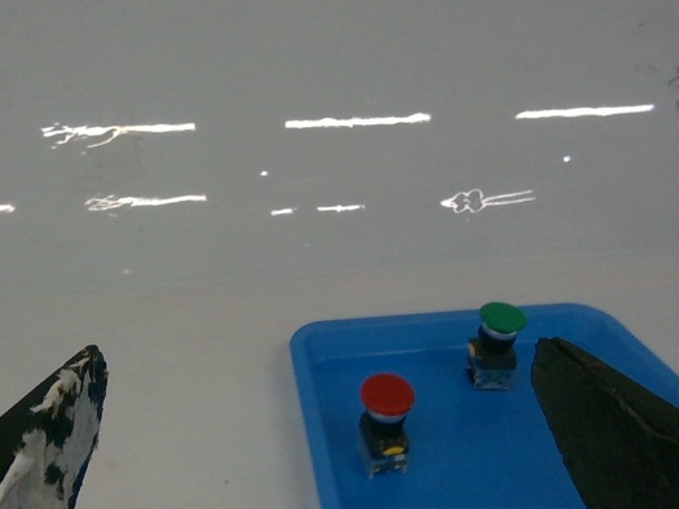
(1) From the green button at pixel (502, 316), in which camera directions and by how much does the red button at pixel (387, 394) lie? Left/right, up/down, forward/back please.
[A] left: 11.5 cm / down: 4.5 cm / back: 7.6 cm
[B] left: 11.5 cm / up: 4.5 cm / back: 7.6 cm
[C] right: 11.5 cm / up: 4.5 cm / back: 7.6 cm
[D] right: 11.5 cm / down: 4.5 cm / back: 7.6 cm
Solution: A
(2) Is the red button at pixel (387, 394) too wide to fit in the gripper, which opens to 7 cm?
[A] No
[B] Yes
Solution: A
